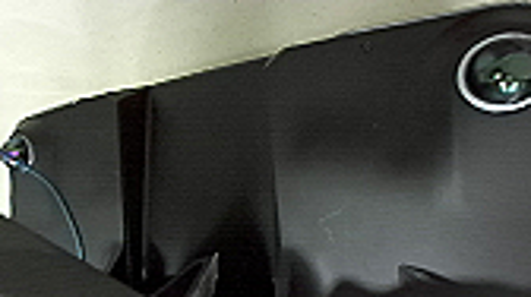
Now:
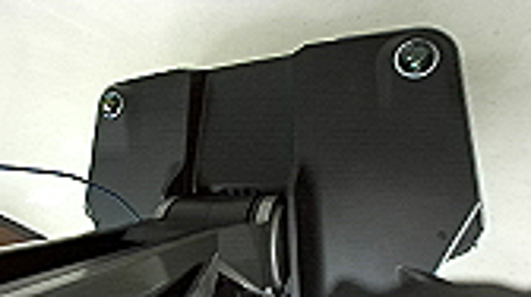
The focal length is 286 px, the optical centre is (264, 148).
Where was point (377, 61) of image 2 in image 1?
[426, 79]
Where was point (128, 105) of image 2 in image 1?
[40, 154]
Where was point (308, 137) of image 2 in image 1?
[305, 222]
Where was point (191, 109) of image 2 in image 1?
[126, 158]
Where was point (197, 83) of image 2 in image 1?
[132, 115]
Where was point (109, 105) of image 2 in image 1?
[16, 155]
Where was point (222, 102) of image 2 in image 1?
[174, 141]
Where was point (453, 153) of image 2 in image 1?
out of view
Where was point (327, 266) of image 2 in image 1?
out of view
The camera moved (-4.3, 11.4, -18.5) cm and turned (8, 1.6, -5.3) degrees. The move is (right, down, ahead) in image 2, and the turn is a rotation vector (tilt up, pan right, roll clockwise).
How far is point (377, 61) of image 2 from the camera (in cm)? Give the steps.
In image 1: (426, 79)
Lens distortion: small
Without the rotation = (426, 79) rotated by (-8, -1.6, 5.3) degrees = (416, 135)
Shift in y = 135 - 61 = 74 px
Pixels from centre = 135 - 148 = -13 px
Depth = (focal length · move down - pixels from centre · move ahead) / shift = (286 · 11.4 - (-13) · (-18.5)) / 74 = (3260.4 - 240.5) / 74 = 3019.9 / 74 = 40.8 cm
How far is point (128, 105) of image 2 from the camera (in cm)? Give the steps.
In image 1: (40, 154)
Lens distortion: small
Without the rotation = (40, 154) rotated by (-8, -1.6, 5.3) degrees = (24, 173)
Shift in x = 24 - 128 = -104 px
Pixels from centre = 24 - 264 = -240 px
Depth = (focal length · move right - pixels from centre · move ahead) / shift = (286 · (-4.3) - (-240) · (-18.5)) / (-104) = (-1229.8 - 4440) / (-104) = -5669.8 / (-104) = 54.5 cm
